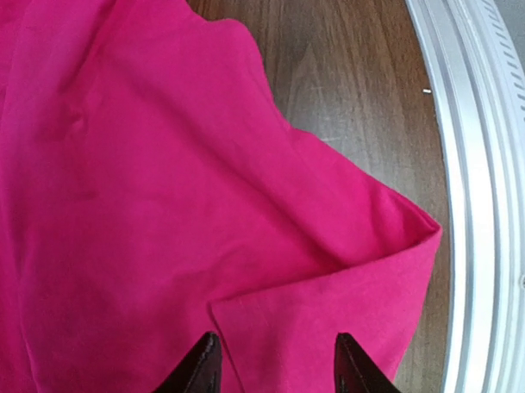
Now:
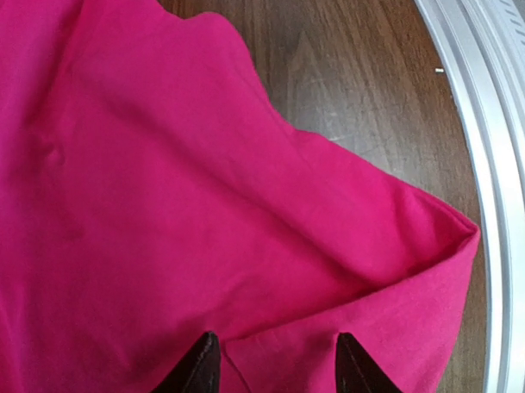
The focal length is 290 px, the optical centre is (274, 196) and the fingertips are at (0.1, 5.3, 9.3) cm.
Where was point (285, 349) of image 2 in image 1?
[264, 313]
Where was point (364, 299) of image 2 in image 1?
[335, 274]
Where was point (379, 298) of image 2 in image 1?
[348, 275]
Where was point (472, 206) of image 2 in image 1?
[443, 212]
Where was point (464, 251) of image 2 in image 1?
[425, 244]
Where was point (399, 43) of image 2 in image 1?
[393, 63]
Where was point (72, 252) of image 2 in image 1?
[86, 212]
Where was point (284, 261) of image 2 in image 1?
[271, 236]
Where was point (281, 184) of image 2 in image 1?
[276, 170]
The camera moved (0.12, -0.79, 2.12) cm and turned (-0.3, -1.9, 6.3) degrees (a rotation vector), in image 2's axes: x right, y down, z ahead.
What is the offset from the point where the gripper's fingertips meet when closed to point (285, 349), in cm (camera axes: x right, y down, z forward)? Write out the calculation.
Same point in image 1: (264, 313)
Lens distortion: too large to triangulate
Depth ≈ 10.7 cm
Right of the camera ≈ 0.5 cm
Down from the camera ≈ 6.2 cm
From the fingertips = (right, down, depth) - fingertips = (0.5, 6.2, 10.7) - (0.1, 5.3, 9.3) = (0.4, 0.9, 1.4) cm
Is that point where the fingertips would close? maybe
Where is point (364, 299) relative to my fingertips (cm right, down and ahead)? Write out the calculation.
Same point in image 1: (335, 274)
Lens distortion: too large to triangulate
Depth ≈ 10.7 cm
Right of the camera ≈ 3.6 cm
Down from the camera ≈ 4.1 cm
From the fingertips = (right, down, depth) - fingertips = (3.6, 4.1, 10.7) - (0.1, 5.3, 9.3) = (3.5, -1.2, 1.4) cm
Is that point where the fingertips would close? no
